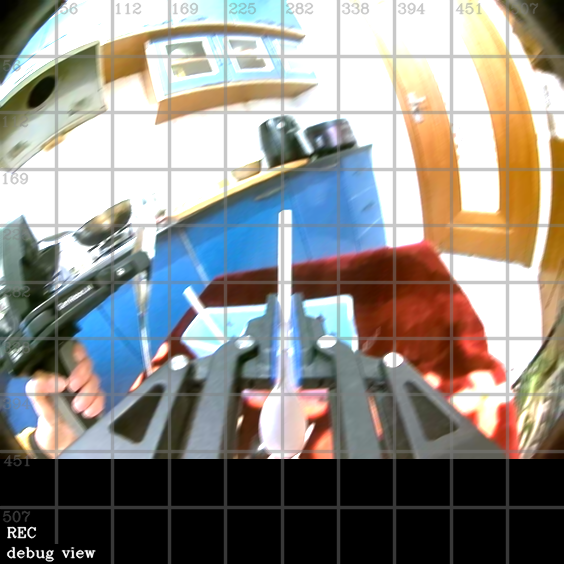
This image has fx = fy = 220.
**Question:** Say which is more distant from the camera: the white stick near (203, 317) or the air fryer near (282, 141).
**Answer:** the air fryer

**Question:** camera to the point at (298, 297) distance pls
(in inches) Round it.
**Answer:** roughly 5 inches

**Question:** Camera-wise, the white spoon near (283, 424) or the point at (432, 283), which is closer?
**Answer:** the white spoon near (283, 424)

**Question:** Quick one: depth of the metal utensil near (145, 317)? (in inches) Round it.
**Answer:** roughly 7 inches

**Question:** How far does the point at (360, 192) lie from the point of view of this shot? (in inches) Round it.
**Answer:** roughly 48 inches

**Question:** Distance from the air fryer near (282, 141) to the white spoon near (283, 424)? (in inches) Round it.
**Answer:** roughly 46 inches

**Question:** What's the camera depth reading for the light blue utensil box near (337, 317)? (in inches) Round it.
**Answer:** roughly 8 inches

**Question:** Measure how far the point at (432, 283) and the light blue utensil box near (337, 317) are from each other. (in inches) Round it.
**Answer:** roughly 8 inches

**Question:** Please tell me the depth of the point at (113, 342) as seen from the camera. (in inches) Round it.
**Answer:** roughly 20 inches

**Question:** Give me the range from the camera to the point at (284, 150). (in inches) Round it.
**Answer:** roughly 42 inches

